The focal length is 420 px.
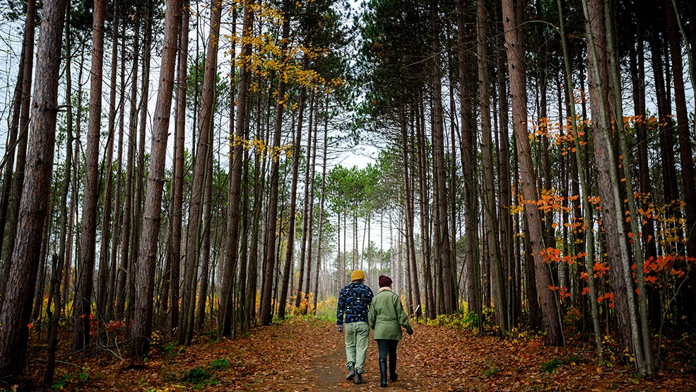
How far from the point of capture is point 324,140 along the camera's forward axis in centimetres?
2155

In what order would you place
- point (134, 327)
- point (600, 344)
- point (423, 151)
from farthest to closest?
point (423, 151) → point (134, 327) → point (600, 344)

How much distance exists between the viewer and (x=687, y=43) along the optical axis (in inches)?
194

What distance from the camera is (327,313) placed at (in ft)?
86.5

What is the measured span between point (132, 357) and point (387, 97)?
41.2 ft

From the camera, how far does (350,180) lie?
100 feet

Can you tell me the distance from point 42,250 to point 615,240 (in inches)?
522

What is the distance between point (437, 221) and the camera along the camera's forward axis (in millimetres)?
15625

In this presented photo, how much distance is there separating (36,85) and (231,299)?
654 cm

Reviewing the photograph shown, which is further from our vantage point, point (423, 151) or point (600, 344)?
point (423, 151)

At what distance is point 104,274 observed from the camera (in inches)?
340

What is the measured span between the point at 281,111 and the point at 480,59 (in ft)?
21.7

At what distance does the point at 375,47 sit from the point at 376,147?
20.7 feet

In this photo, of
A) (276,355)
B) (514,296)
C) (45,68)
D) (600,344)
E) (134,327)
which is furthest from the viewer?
(514,296)

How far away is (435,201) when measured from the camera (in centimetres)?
1598

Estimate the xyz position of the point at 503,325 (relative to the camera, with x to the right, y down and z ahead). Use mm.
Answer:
(3420, 2852, 9328)

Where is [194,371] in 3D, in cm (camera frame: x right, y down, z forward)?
(-220, 252, 608)

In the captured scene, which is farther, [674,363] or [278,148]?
[278,148]

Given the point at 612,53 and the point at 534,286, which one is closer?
the point at 612,53

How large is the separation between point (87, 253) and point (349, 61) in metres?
11.2

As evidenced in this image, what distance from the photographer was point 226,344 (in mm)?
9258

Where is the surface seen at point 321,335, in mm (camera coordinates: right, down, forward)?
(-859, 4444, 13570)

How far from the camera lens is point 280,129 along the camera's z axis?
537 inches
